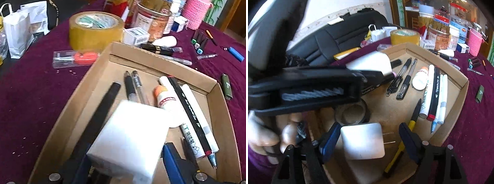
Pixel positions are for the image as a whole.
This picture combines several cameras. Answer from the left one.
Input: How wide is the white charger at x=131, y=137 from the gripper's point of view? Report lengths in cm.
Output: Around 4.3 cm
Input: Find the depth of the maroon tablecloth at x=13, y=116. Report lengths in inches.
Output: Around 6.5 in
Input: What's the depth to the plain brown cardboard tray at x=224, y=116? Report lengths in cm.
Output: Around 20.8 cm
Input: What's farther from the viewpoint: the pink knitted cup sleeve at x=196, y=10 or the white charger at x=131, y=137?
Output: The pink knitted cup sleeve
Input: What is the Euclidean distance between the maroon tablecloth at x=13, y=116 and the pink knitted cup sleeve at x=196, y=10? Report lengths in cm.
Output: Around 57.2 cm
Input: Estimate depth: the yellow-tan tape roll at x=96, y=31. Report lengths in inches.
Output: Around 9.5 in
